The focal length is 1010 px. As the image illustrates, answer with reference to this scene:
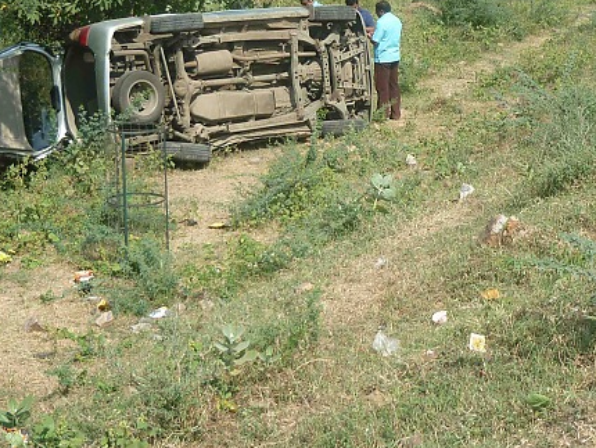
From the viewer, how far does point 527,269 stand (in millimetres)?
6343

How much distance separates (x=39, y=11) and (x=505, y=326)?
28.3 ft

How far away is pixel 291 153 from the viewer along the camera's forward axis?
34.1ft

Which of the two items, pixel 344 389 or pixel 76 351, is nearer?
pixel 344 389

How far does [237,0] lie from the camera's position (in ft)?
47.1

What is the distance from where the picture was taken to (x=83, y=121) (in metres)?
10.5

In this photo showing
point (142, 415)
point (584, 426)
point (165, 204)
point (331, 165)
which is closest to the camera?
point (584, 426)

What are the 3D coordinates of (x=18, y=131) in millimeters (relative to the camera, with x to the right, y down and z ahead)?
(-3039, -1019, 11126)

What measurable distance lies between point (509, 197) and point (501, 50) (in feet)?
31.5

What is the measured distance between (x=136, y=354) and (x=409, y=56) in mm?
10858

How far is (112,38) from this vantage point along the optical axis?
35.7 ft

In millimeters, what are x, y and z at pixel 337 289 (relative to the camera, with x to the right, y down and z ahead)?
(281, 457, 7138)

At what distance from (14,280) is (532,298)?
4269 millimetres

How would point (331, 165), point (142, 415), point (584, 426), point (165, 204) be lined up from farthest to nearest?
point (331, 165) → point (165, 204) → point (142, 415) → point (584, 426)

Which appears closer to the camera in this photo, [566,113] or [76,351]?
[76,351]

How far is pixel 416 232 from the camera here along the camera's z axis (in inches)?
318

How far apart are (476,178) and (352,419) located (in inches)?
187

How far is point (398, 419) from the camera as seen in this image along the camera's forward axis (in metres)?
4.96

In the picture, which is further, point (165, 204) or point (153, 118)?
point (153, 118)

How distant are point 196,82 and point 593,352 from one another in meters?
7.36

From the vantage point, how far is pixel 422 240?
779cm

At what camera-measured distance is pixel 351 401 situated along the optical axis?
529cm

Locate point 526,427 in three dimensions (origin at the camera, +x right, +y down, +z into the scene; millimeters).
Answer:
(1049, 936, 4640)
